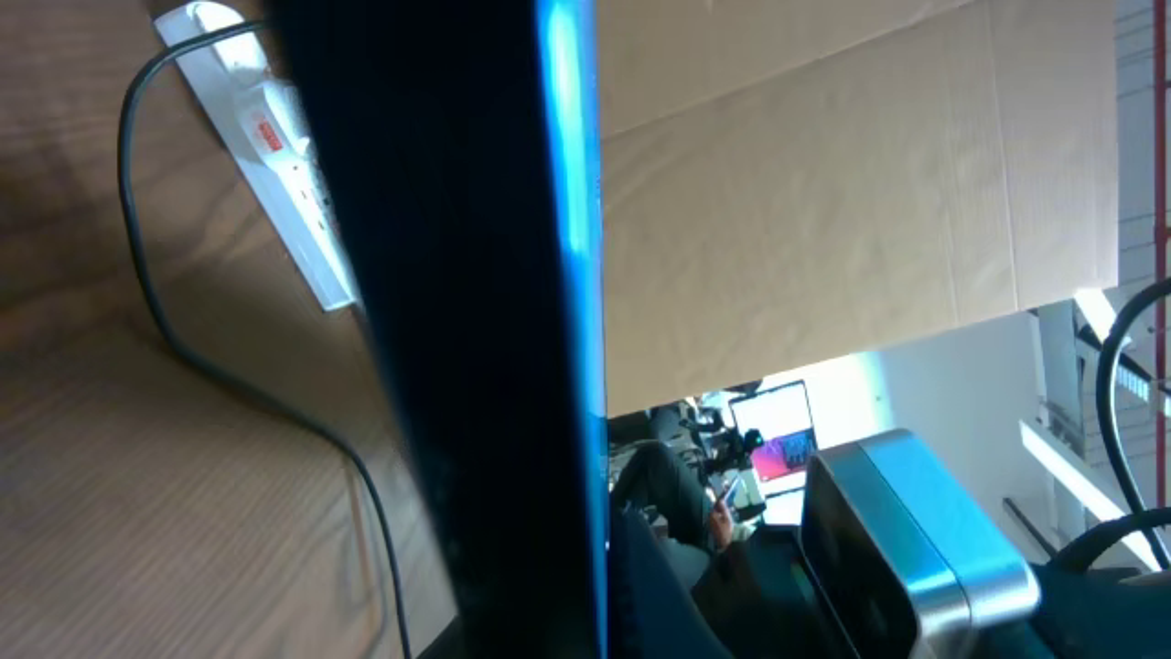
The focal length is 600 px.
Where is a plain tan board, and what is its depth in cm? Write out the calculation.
Position in the image: (868, 204)
Edges: (822, 60), (895, 342)
Apparent span = √((895 - 822)² + (342 - 60)²) = 291 px
Actual span ≈ 40.0 cm
Depth = focal length × actual span / apparent span = 600 × 40.0 / 291 = 82.5 cm
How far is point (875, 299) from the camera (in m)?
0.827
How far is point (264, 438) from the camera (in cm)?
34.2
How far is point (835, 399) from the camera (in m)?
2.980
